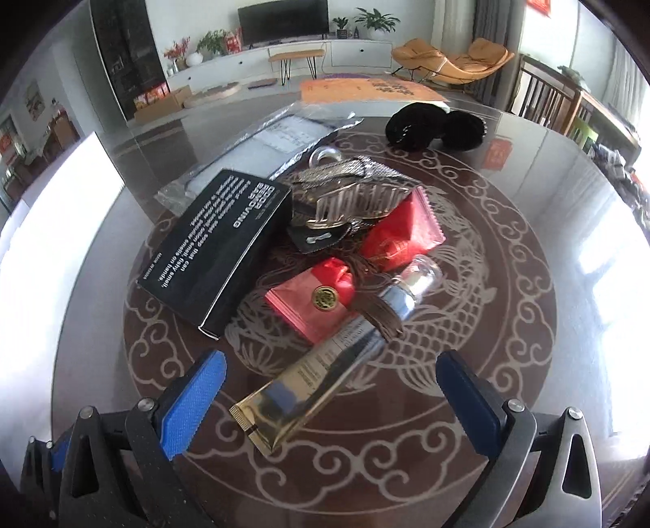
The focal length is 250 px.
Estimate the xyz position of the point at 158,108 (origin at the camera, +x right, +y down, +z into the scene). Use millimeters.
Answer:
(-1797, -1798, 1706)

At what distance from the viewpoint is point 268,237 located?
0.14 m

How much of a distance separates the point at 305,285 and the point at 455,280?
0.10 meters

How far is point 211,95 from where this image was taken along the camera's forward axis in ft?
5.67

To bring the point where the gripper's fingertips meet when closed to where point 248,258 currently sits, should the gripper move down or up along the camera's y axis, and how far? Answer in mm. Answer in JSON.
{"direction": "up", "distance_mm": 48}

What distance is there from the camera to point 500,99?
139.6 cm

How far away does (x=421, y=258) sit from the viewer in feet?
0.46

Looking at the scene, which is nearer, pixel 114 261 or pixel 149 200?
pixel 114 261

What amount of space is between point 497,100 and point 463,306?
2535 millimetres

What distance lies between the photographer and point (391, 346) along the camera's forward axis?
13.6 centimetres

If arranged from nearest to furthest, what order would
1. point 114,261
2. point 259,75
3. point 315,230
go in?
point 315,230
point 114,261
point 259,75

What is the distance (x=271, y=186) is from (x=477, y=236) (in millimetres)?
159

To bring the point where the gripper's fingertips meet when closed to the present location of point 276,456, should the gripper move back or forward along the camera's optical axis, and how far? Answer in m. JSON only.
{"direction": "back", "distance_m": 0.022}

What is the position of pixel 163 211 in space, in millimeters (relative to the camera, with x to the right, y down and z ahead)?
(-167, -68, 207)

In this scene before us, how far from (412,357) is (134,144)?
57.5cm

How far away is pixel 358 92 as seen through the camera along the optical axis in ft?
0.89

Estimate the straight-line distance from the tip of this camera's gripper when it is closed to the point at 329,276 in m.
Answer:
0.04

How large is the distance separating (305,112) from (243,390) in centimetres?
29.1

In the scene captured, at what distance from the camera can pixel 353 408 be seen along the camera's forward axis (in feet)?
0.39

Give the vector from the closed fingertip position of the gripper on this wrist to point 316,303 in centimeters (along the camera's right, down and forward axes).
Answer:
(-0.7, -2.4, 0.1)

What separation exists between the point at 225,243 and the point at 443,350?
14.0 centimetres

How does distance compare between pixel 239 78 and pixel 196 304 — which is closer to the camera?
pixel 196 304

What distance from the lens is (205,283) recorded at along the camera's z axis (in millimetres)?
121

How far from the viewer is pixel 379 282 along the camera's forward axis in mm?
135

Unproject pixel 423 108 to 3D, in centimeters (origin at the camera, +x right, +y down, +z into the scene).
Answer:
(9.6, -17.3, 19.8)

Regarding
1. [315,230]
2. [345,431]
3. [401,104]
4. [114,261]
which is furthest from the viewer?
[401,104]

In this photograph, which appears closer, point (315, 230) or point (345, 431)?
point (345, 431)
